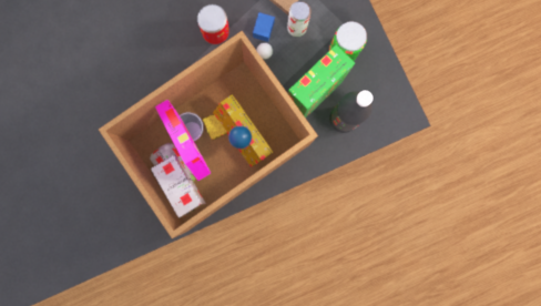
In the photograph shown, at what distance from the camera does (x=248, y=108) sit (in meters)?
1.421

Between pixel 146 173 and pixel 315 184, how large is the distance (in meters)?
1.098

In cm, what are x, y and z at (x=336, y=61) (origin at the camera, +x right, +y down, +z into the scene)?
(15.1, -21.1, 121.6)

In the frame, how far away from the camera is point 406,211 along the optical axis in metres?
2.300

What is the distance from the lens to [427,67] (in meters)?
2.355

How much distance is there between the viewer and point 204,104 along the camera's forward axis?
1.420 meters

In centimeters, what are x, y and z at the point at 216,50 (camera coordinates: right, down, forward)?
(-12.5, -23.8, 121.2)

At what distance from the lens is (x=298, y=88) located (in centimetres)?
121.0

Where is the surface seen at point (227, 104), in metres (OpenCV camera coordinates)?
(-0.107, -0.121, 1.309)

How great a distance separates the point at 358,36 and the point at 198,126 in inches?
18.76

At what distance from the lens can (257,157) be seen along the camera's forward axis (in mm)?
1318

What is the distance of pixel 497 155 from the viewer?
232.7 cm

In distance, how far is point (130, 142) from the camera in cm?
140.5

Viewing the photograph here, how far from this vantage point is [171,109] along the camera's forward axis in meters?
1.245
